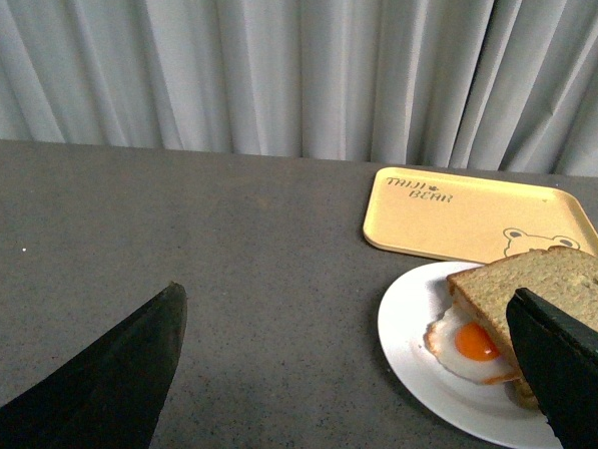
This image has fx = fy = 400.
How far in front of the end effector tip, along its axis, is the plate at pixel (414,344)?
It's 0.189 m.
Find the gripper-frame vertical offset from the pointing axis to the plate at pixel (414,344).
It's 0.227 m down.
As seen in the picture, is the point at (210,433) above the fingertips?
No.
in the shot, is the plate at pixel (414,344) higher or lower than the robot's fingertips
The plate at pixel (414,344) is lower in the shot.
